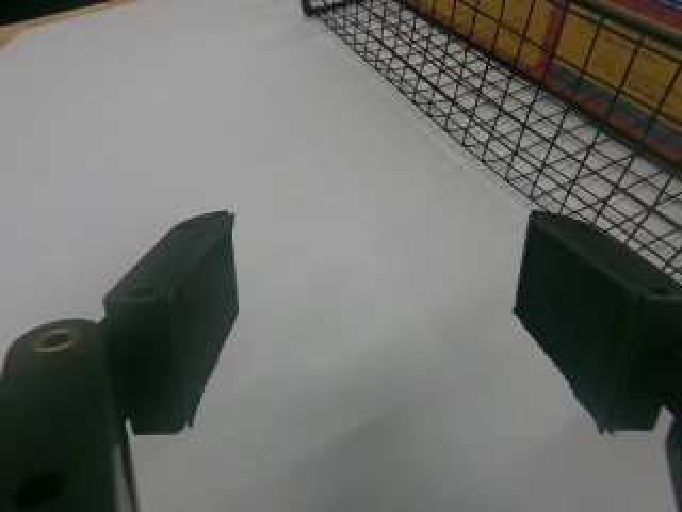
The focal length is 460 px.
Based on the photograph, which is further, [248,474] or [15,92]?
[15,92]

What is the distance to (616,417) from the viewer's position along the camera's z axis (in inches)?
3.06

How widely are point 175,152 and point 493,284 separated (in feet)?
0.52

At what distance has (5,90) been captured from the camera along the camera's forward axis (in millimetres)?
270

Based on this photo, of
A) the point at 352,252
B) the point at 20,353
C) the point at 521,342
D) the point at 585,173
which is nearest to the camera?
the point at 20,353

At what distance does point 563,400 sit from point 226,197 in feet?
0.48

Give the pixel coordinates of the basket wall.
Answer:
(580, 137)

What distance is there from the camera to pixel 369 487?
0.388 ft

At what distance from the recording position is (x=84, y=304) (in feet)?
0.53

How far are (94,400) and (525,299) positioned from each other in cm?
8.4

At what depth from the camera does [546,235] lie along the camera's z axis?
3.63 inches

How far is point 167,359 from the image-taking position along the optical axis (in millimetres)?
73

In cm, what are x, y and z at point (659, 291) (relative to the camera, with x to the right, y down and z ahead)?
(5.0, 0.6, 7.1)

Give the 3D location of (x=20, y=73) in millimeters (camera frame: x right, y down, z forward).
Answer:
(-198, -113, 285)

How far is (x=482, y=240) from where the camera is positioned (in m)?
0.17

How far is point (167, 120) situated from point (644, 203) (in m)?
0.22

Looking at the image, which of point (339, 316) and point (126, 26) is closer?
point (339, 316)

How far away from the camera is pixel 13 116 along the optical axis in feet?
0.82
